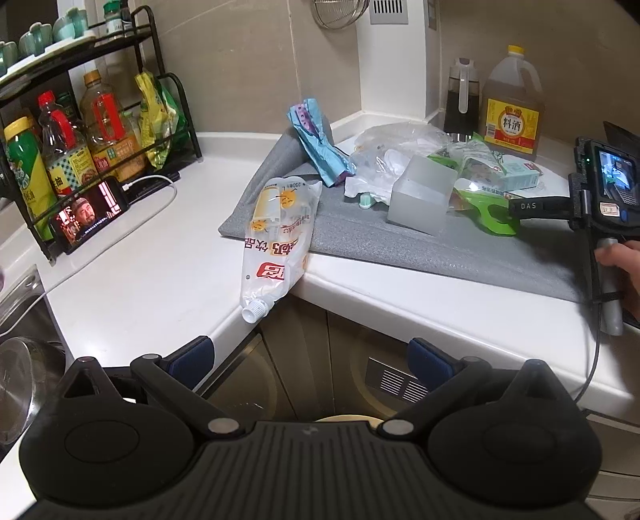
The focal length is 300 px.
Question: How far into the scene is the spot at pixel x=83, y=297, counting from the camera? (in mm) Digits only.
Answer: 321

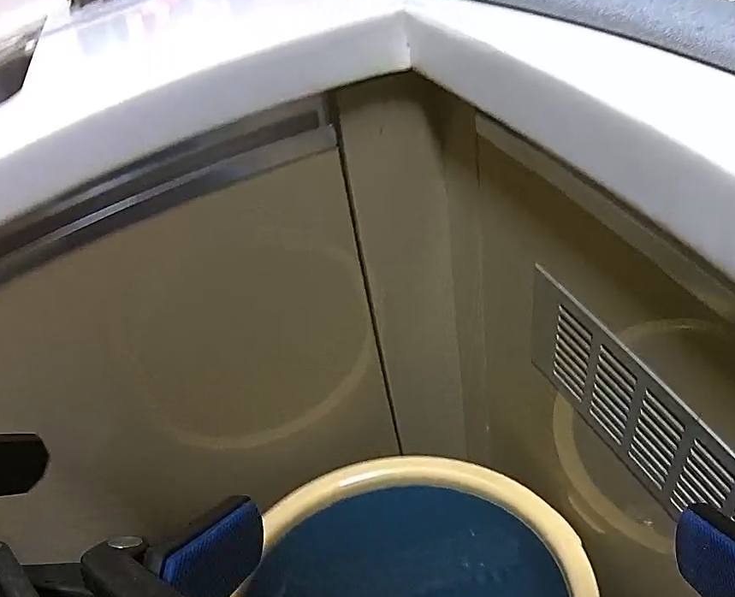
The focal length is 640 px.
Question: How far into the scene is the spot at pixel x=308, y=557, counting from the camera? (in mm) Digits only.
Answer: 457

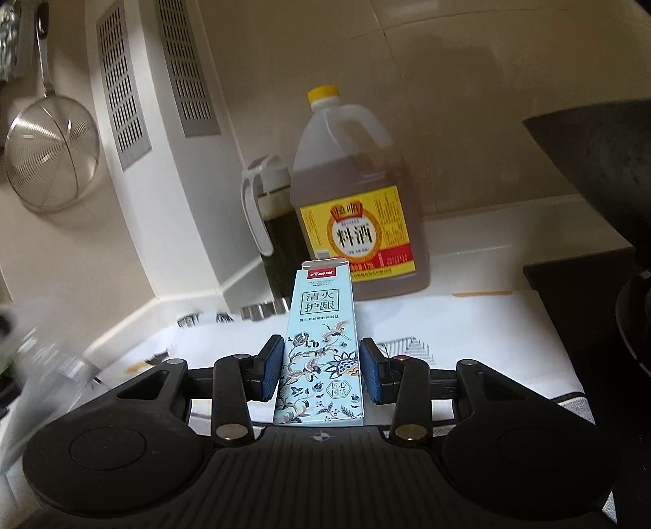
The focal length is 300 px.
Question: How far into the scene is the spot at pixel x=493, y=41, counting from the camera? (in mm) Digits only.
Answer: 270

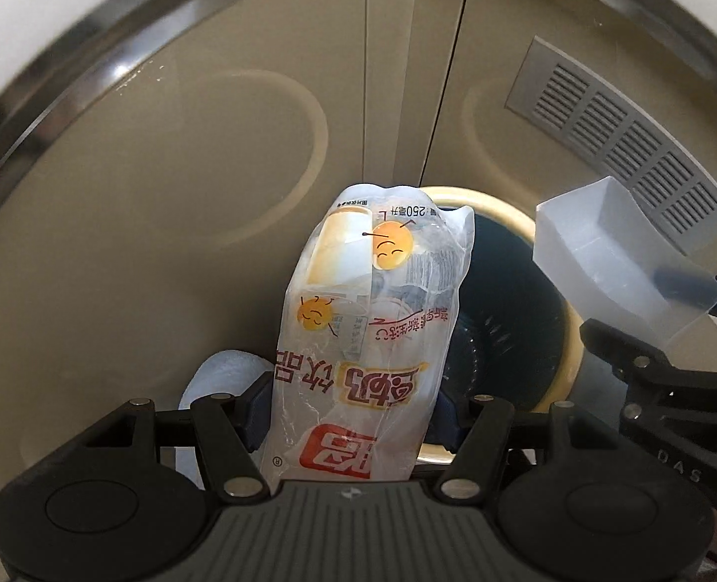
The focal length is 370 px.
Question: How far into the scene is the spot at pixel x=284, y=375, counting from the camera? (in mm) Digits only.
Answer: 117

